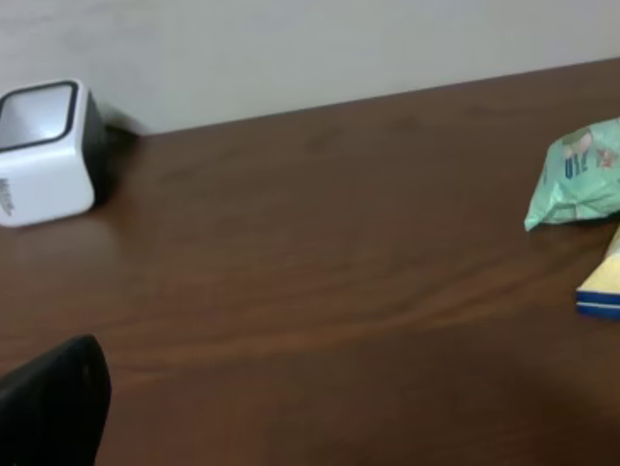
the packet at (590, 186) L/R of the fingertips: Right.
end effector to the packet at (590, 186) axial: 10.3 in.
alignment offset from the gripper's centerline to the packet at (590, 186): 5.6 in right and 3.4 in down.
